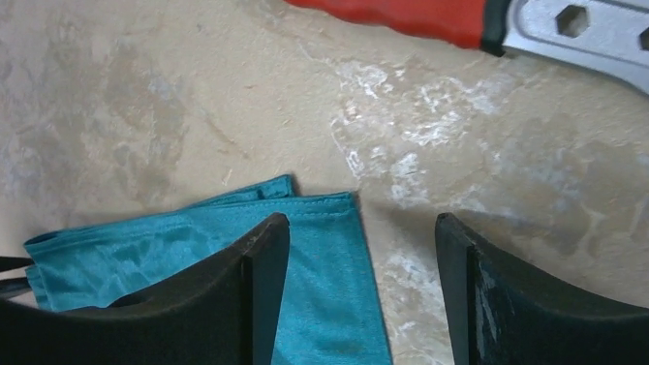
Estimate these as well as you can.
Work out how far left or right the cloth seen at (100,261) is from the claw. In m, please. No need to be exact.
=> Approximately 0.16 meters to the left.
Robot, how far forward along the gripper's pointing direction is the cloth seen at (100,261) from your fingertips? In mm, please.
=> About 38 millimeters.
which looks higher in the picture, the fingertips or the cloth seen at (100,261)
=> The fingertips are higher in the picture.
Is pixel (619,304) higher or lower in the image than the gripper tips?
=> Pixel (619,304) is lower in the image.
